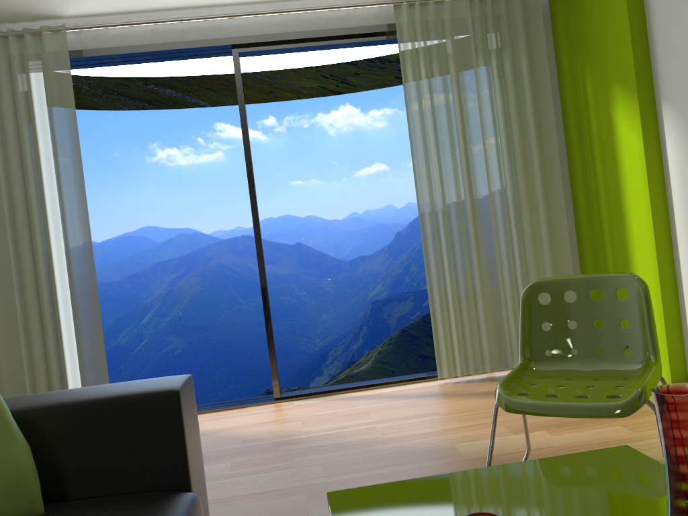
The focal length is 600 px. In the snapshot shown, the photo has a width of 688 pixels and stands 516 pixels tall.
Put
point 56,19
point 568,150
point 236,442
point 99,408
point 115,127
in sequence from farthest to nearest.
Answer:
point 115,127, point 568,150, point 56,19, point 236,442, point 99,408

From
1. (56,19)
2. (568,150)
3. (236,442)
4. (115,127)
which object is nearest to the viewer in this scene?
(236,442)

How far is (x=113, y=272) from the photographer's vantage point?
943cm

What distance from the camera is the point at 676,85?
124 inches

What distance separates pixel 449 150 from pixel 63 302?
8.83 ft

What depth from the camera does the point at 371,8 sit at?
4.10 metres

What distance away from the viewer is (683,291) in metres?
3.31

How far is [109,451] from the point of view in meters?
1.66

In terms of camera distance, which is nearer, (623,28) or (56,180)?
(623,28)

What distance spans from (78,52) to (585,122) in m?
3.36

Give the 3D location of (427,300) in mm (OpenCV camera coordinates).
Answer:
(1420, 724, 10117)

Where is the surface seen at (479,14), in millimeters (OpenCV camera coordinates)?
(914, -1644, 4023)

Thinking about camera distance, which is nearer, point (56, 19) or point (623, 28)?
point (623, 28)

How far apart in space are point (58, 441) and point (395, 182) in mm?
8864

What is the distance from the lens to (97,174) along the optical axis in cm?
938

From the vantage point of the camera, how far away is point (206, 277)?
32.7ft

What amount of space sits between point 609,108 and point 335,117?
7.02 meters

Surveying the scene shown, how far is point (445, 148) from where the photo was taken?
13.2ft

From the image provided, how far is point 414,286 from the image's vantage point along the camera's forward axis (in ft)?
33.3

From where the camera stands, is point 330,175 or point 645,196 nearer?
point 645,196

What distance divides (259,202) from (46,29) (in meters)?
6.44

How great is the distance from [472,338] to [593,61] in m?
1.93

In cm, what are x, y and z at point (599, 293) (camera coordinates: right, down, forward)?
(172, 24, 401)
